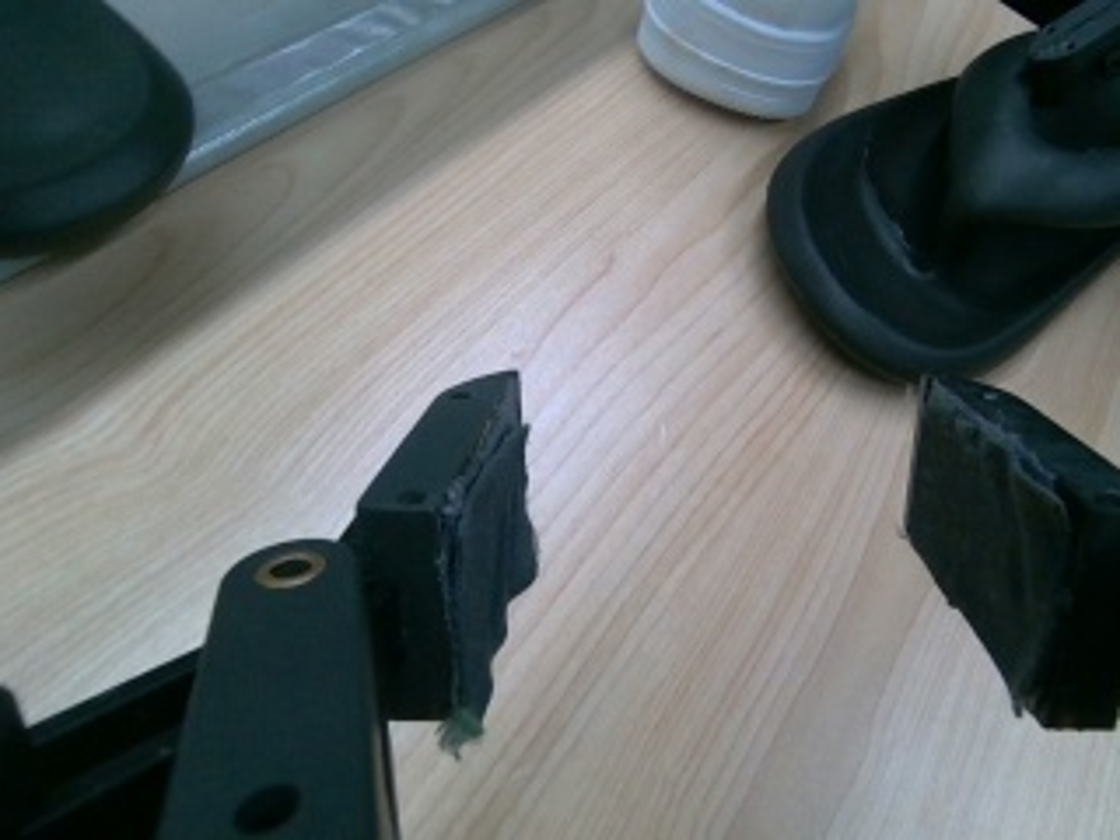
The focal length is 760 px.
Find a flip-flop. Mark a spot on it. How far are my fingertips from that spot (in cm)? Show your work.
Where the fingertips would meet: at (712, 433), depth ≈ 11.2 cm
Flip-flop: at (960, 201), depth ≈ 26.4 cm
Forward = object depth − fingertip depth = 26.4 − 11.2 = 15.2 cm
Right of the fingertips ≈ 10.0 cm
Down from the fingertips ≈ -7.8 cm
Total distance = √(forward² + right² + down²) = √(15.2² + 10.0² + (-7.8)²) = 19.8 cm
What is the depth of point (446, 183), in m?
0.249
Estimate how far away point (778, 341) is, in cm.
25.6
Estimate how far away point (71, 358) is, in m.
0.187
